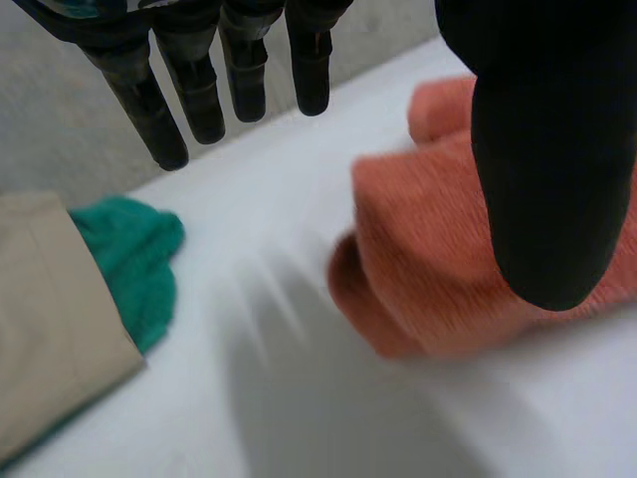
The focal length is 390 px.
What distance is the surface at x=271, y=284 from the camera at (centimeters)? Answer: 25.9
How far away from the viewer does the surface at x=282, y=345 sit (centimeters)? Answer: 20.9
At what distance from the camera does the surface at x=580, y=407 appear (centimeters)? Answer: 13.6
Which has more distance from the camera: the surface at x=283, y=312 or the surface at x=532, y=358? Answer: surface at x=283, y=312
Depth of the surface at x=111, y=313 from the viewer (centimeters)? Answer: 25.3
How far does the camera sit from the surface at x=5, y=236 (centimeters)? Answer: 32.0
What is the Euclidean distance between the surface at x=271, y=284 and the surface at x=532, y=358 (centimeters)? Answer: 15.8
